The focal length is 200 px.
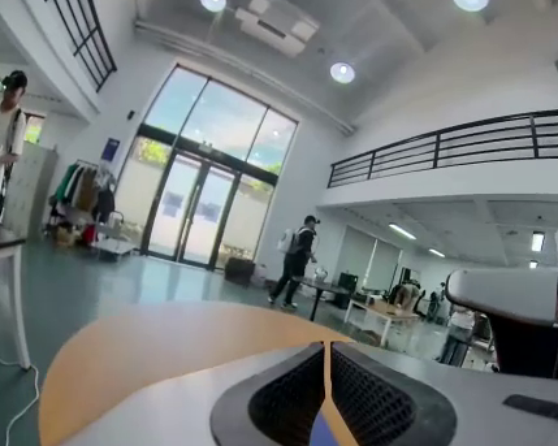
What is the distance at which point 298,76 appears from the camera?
4167 millimetres

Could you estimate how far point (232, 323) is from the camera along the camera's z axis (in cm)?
63.9

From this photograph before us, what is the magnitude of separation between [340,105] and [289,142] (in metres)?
1.67

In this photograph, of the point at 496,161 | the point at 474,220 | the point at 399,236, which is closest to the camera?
the point at 496,161

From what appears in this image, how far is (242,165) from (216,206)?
1009 mm

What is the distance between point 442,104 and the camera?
7.539ft

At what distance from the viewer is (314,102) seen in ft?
13.64

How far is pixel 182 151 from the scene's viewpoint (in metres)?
3.87

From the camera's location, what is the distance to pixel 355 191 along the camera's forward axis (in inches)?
139.66

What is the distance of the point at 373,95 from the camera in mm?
3872

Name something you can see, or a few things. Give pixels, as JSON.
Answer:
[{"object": "table", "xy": [133, 346]}]

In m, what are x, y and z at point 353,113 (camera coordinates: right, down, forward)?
(1.735, -2.828, 4.474)

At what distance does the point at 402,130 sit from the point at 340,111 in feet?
6.74

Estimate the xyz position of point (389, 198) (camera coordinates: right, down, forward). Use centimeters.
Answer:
(170.1, -43.0, 275.8)

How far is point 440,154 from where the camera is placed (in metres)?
2.25

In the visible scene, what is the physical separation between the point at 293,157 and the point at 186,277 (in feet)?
10.80

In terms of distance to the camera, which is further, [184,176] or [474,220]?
[184,176]

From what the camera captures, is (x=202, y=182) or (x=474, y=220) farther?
(x=202, y=182)
